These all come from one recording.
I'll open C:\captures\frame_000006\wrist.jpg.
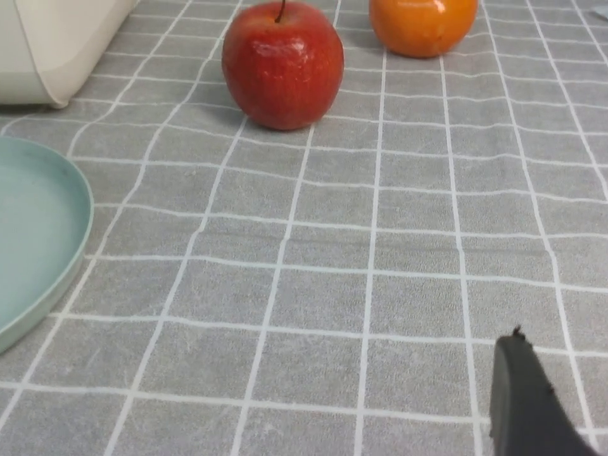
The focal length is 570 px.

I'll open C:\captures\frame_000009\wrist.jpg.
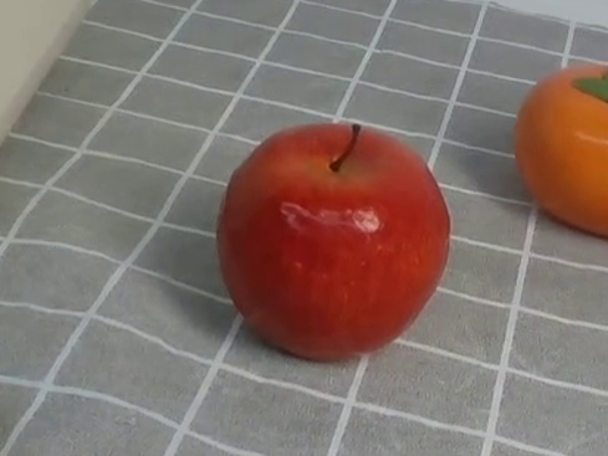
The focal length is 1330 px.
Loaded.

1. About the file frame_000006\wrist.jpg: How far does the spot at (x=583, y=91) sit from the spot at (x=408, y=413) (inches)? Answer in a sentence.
As the crow flies, the spot at (x=408, y=413) to the spot at (x=583, y=91) is 13.4 inches.
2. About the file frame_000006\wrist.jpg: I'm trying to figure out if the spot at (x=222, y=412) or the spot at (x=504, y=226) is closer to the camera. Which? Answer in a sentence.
Of the spot at (x=222, y=412) and the spot at (x=504, y=226), the lower depth value goes to the spot at (x=222, y=412).
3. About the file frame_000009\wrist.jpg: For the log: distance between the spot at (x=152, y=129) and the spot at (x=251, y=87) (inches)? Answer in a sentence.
As the crow flies, the spot at (x=152, y=129) to the spot at (x=251, y=87) is 2.6 inches.
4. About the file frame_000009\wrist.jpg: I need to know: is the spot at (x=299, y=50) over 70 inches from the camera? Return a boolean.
false
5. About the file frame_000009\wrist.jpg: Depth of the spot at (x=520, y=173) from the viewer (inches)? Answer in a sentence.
The spot at (x=520, y=173) is at a depth of 23.2 inches.
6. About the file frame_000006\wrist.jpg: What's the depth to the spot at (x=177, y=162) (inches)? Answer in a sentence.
From the lens, the spot at (x=177, y=162) is about 15.1 inches away.
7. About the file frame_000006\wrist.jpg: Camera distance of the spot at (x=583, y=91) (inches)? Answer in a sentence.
The camera is separated from the spot at (x=583, y=91) by 17.9 inches.
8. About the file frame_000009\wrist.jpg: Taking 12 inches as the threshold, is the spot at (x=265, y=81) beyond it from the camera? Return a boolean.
true
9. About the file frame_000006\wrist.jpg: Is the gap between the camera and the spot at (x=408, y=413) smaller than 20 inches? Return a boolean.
true
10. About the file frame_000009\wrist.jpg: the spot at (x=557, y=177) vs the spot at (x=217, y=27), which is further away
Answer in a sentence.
In terms of distance to the camera, between the spot at (x=557, y=177) and the spot at (x=217, y=27) the larger belongs to the spot at (x=217, y=27).
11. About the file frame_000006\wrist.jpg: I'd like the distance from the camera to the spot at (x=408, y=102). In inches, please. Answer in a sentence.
From where the picture was taken, the spot at (x=408, y=102) is about 17.5 inches away.
